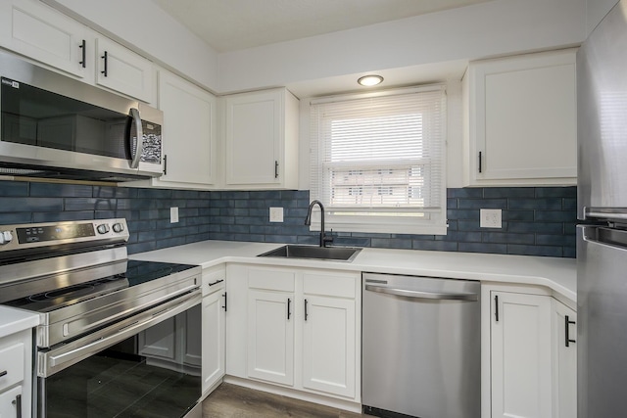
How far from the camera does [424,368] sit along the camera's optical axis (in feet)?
5.30

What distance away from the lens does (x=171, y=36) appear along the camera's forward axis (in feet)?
6.27

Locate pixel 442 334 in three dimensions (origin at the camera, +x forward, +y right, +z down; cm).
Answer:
(159, 69, 67)

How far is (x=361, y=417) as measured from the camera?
5.78 ft

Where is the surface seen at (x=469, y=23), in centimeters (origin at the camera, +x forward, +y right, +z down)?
(178, 93, -111)

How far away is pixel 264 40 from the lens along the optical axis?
2158mm

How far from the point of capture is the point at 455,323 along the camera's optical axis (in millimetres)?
1571

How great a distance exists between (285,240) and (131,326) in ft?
4.54

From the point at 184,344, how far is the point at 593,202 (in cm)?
181

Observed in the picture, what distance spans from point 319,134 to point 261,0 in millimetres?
1023

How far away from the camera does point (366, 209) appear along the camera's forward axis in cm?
236

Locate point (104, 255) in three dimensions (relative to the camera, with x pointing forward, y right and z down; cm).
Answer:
(169, -118, 27)

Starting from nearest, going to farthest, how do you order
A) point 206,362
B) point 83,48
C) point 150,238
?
point 83,48
point 206,362
point 150,238

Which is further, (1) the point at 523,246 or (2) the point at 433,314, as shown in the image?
(1) the point at 523,246

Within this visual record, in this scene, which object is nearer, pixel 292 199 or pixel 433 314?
pixel 433 314

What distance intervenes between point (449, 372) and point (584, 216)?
1136mm

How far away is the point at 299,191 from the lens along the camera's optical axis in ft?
8.34

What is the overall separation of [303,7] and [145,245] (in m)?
1.89

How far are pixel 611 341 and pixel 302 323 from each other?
143 cm

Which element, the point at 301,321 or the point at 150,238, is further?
the point at 150,238

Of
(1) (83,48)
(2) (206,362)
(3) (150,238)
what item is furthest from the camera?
(3) (150,238)

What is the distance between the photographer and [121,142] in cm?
152

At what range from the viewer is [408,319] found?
1.64 metres
